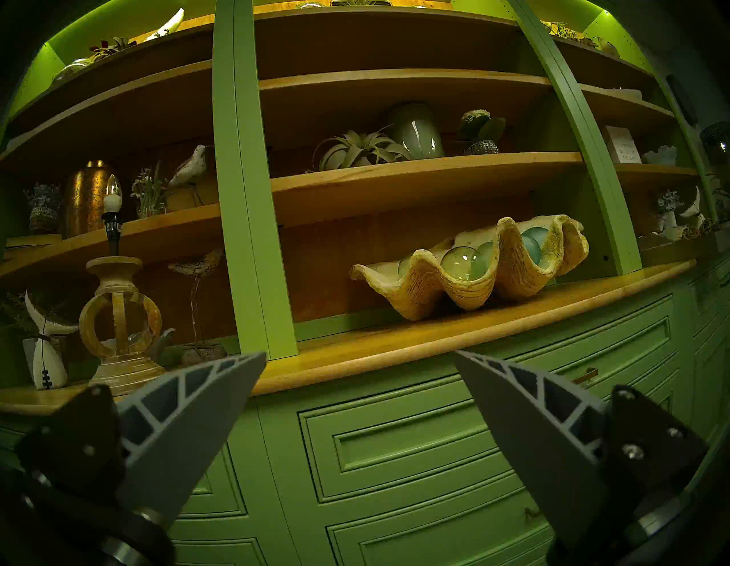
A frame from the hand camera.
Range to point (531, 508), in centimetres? 38.5 cm
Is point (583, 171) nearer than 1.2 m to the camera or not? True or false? True
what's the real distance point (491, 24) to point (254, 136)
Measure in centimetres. 82.2 cm
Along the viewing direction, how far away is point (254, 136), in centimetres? 53.6 cm
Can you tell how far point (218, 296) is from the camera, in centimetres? 74.4 cm
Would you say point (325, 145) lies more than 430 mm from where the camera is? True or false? True
